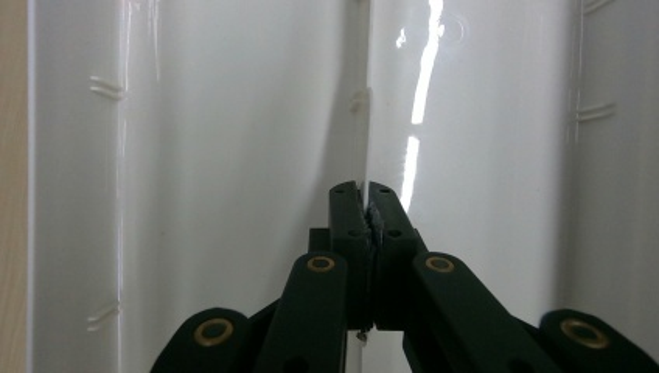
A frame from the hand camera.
Depth of the lid at x=233, y=115 from the viewer?
0.182 metres.
Camera-to-point at x=123, y=122 range?
0.175 metres.
Tell me the distance from the camera to the point at x=288, y=249.
0.186 metres.
What's the camera depth reading for the point at x=188, y=69?
0.180 metres.
Depth reading at the point at x=202, y=53?
0.180 metres.
How far back from the lens is the point at x=264, y=55?
0.182 metres.
